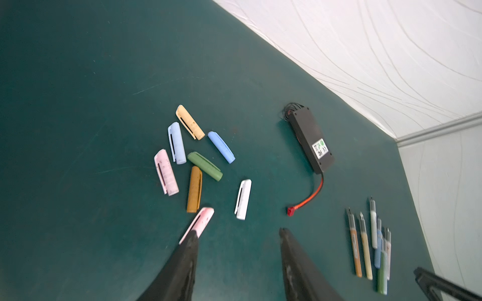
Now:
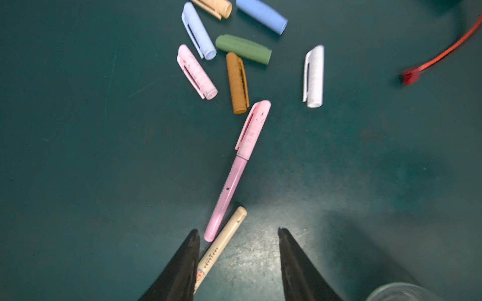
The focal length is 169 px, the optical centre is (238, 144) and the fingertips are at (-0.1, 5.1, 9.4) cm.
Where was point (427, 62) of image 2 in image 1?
[298, 204]
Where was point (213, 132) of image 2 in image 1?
[164, 224]
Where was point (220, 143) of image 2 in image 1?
[166, 235]
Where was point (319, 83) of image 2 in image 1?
[245, 203]
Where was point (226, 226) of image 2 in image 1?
out of view
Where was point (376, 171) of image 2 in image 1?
[268, 273]
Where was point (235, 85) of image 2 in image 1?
[194, 192]
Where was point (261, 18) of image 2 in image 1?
[221, 149]
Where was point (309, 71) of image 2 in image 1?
[241, 193]
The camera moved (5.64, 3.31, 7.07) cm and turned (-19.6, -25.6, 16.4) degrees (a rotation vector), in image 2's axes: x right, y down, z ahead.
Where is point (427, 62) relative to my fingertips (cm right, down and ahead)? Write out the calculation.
Match in image 1: (298, 204)
Lens distortion: small, but non-square pixels can throw off triangulation
Estimated depth ≈ 17.5 cm
Right of the camera ≈ 19.8 cm
Down from the camera ≈ -8.0 cm
From the fingertips = (right, down, depth) − fingertips = (19.8, -8.0, 17.5) − (-0.1, 5.1, 9.4) = (19.9, -13.1, 8.1) cm
Between the fingers? no
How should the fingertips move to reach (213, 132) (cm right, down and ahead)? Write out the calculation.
Match in image 1: (164, 224)
Lens distortion: small
Without the rotation = (164, 224) rotated by (19.6, 25.6, -16.4) degrees = (260, 163)
Parallax in x = 260 − 213 = 47 px
Pixels from centre = 260 − 238 = 22 px
Depth = (focal length × move right − pixels from centre × move ahead) ÷ parallax = (169 × 5.64 − 22 × 7.07) ÷ 47 = (953.16 − 155.54) ÷ 47 = 797.62 ÷ 47 = 17.0 cm
Right of the camera = (x − centre x) × depth ÷ focal length = (213 − 238) × 17.0 ÷ 169 = -2.5 cm
Down from the camera = (y − centre y) × depth ÷ focal length = (132 − 144) × 17.0 ÷ 169 = -1.2 cm
From the fingertips = (right, down, depth) − fingertips = (-2.5, -1.2, 17.0) − (-0.1, 5.1, 9.4) = (-2.4, -6.3, 7.6) cm
Between the fingers? no
